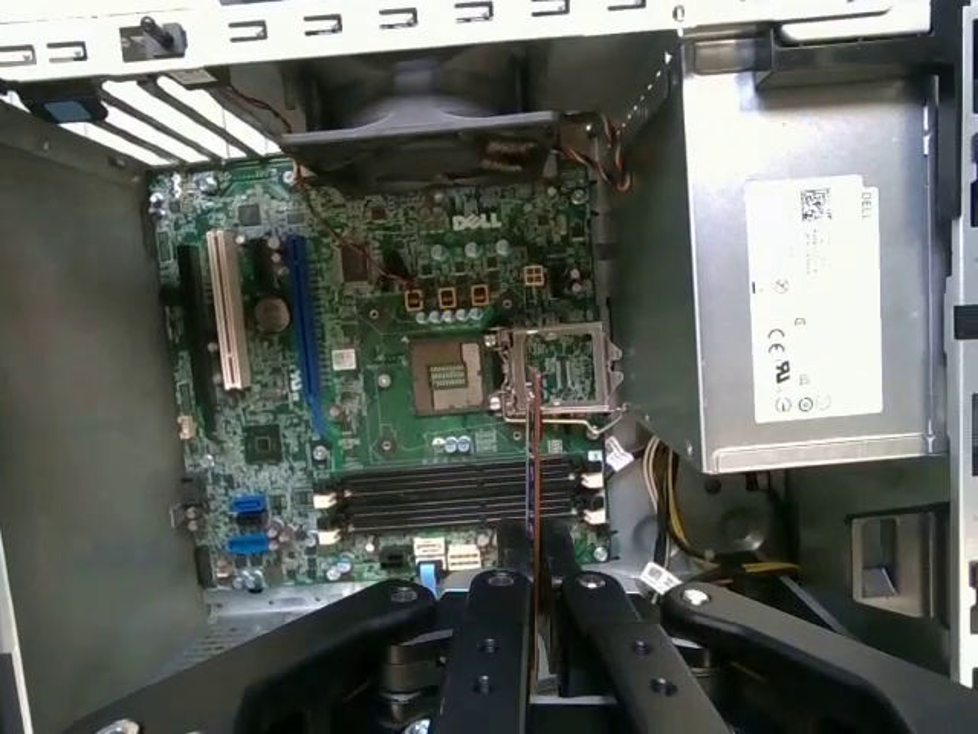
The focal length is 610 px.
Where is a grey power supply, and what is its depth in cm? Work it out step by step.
Location: (795, 260)
Edge pixels: (778, 467), (781, 90)
Span in pixels = √((781 - 778)² + (467 - 90)²) = 377 px
Physical span ≈ 12.2 cm
Depth = focal length · physical span / span in pixels = 610 · 12.2 / 377 = 19.7 cm
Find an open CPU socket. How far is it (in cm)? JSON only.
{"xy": [451, 375], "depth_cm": 34.3}
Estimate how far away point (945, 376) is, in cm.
19.5
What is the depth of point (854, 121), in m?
0.19
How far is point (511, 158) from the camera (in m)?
0.24
